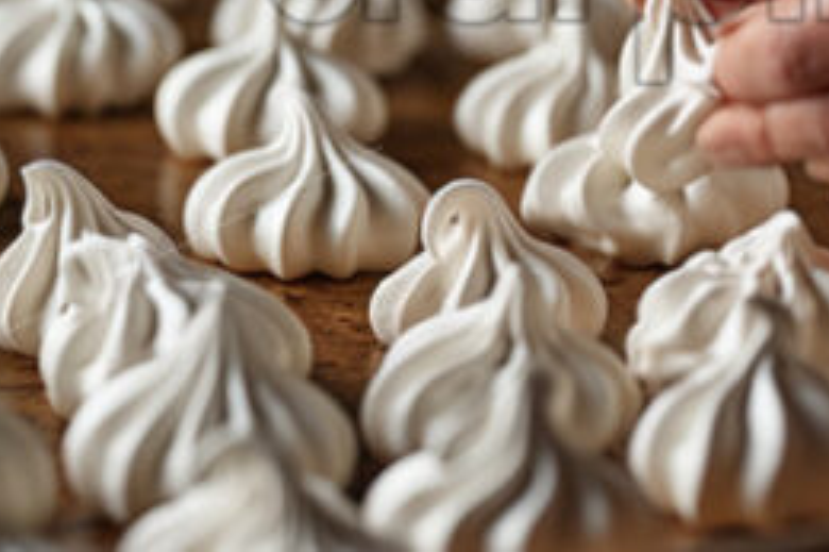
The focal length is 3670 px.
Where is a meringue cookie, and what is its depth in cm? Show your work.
Location: (192, 419)
Opposite edges: (62, 445), (336, 403)
Size in the image = sqrt((336 - 62)^2 + (445 - 403)^2) = 277 px
Real size: about 4.2 cm
Distance from the camera = focal length * real size / size in the image = 3670 * 4.2 / 277 = 55.6 cm
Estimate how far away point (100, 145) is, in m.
0.727
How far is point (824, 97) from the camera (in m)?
0.562
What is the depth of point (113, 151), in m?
0.724
